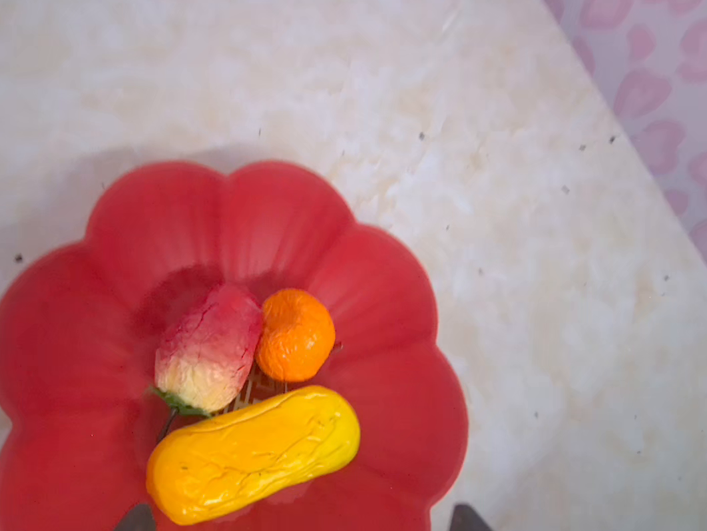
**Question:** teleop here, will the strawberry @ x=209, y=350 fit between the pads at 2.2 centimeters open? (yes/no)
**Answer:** no

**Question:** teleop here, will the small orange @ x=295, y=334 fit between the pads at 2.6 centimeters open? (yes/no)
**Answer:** no

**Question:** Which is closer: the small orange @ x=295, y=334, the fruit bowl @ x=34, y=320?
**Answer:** the fruit bowl

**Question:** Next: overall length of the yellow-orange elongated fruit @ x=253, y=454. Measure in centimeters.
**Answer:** roughly 11.3 centimeters

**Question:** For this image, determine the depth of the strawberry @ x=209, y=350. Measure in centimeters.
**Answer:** roughly 23.6 centimeters

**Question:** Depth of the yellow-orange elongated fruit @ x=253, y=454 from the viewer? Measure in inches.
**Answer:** roughly 9.0 inches

